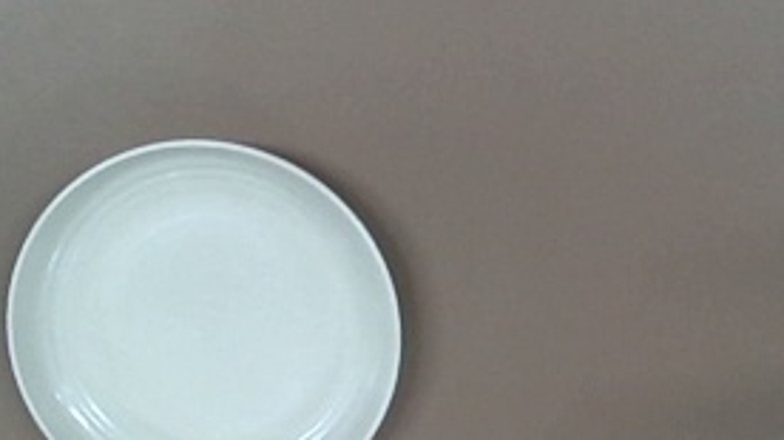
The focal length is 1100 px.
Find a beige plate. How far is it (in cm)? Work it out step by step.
Position in the image: (205, 330)
Opposite edges: (7, 330), (401, 330)
Span in pixels = 401 - 7 = 394 px
Actual span ≈ 20.0 cm
Distance from the camera = focal length · actual span / span in pixels = 1100 · 20.0 / 394 = 55.8 cm
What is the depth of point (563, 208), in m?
0.563
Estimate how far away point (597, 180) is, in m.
0.560
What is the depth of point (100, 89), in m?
0.551
